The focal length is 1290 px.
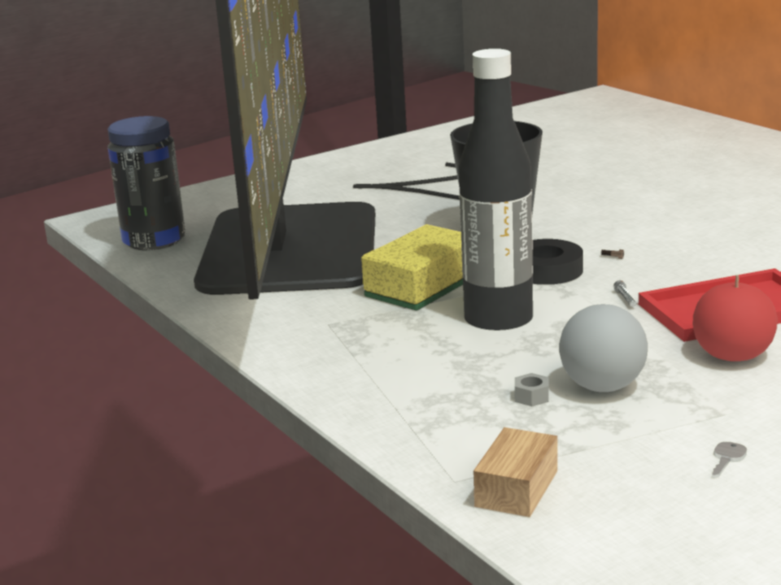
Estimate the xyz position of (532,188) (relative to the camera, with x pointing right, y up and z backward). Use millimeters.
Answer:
(139, 103, -1268)

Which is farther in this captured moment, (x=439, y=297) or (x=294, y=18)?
(x=294, y=18)

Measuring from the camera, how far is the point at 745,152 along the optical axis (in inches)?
59.24

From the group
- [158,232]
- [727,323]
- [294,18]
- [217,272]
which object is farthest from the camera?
[294,18]

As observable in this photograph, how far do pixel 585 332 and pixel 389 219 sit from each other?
0.448 m

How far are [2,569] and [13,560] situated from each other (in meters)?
0.025

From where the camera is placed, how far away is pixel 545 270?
117.4cm

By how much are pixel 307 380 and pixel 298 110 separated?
479 mm

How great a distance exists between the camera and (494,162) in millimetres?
1041

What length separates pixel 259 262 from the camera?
1.017 m

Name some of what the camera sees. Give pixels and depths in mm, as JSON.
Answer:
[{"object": "monitor", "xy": [263, 168], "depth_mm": 1070}, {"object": "block", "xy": [516, 471], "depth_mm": 835}]

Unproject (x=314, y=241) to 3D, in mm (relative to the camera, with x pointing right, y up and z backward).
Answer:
(-76, 51, -1290)

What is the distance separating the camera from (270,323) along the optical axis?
1.138 metres

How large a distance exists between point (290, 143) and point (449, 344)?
33.6 cm

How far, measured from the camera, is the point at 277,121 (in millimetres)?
1202

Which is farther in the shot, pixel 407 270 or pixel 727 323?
pixel 407 270

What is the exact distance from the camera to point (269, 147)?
1125 mm

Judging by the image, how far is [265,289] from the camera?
120.0cm
